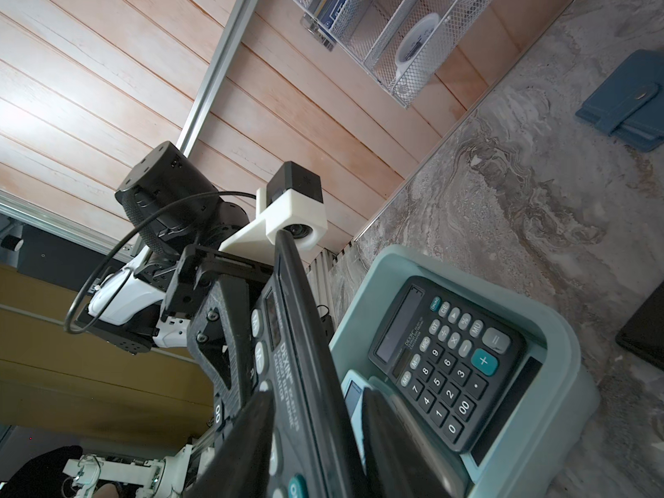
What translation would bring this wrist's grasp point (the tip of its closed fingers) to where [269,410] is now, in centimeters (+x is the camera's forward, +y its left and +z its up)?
(-1.1, 1.5, 0.4)

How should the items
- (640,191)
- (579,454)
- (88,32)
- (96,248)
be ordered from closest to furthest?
(579,454) < (640,191) < (88,32) < (96,248)

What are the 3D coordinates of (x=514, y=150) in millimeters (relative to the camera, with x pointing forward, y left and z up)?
(436, -277, 141)

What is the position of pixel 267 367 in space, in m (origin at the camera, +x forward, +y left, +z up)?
(0.133, 0.031, -0.053)

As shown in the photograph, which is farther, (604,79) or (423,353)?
(604,79)

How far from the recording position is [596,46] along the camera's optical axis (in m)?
0.397

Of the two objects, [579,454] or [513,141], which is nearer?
[579,454]

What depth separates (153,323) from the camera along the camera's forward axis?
1.419 ft

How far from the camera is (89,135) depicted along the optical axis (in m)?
0.549

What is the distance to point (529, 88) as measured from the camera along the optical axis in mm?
459

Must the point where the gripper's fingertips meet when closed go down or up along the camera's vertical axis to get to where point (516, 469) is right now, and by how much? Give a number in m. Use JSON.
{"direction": "down", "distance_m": 0.074}

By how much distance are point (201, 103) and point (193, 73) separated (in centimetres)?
5.0

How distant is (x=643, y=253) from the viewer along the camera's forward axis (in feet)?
0.917

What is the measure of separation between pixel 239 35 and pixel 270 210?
0.459m

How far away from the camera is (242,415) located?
0.257ft

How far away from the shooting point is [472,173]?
1.590ft

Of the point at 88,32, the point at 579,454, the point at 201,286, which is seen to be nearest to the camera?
the point at 201,286

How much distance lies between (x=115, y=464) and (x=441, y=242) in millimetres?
1079

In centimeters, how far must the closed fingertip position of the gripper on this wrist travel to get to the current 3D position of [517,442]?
15.4

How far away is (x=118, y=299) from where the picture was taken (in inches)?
14.39

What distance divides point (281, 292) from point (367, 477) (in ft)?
0.243

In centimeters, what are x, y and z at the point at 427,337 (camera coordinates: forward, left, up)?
(31.1, -10.3, -9.0)

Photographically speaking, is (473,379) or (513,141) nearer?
(473,379)

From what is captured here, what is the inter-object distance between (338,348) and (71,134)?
667 mm

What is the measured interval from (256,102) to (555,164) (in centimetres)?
51.2

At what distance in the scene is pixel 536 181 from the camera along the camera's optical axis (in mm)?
390

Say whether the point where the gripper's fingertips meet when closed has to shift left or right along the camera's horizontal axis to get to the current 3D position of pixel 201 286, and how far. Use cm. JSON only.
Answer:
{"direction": "left", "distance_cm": 8.3}
